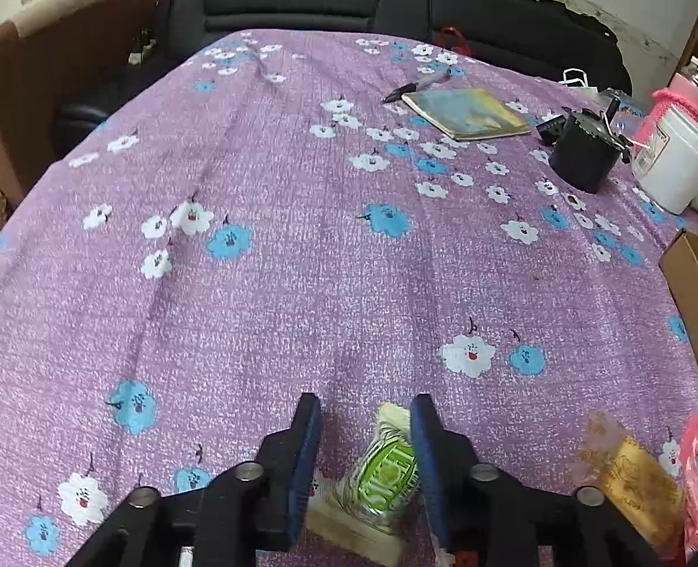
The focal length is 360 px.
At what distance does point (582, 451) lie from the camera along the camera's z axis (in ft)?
0.422

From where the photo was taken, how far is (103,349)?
5.43 inches

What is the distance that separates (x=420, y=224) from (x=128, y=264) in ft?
0.540

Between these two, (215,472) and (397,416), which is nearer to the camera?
(215,472)

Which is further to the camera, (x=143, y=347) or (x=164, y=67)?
(x=164, y=67)

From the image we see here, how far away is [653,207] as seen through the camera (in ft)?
0.890

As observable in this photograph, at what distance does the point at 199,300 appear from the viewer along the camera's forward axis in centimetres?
15.9

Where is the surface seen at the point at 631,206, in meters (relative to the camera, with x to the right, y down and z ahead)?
(0.265, -0.079, 0.256)

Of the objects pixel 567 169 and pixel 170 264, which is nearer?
pixel 170 264

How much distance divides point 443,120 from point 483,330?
8.12 inches

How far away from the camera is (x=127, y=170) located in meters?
0.208

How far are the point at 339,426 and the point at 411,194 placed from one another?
148 mm

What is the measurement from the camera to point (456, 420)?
0.451 feet

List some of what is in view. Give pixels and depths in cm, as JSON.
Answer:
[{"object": "green snack", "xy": [381, 476], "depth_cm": 10.7}, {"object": "purple cloth", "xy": [276, 269], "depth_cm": 17.4}]

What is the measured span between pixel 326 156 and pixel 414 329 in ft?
0.459

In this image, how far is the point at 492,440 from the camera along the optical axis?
5.23 inches

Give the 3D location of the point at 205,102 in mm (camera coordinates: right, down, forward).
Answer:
(-129, -165, 276)

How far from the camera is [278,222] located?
0.192 metres
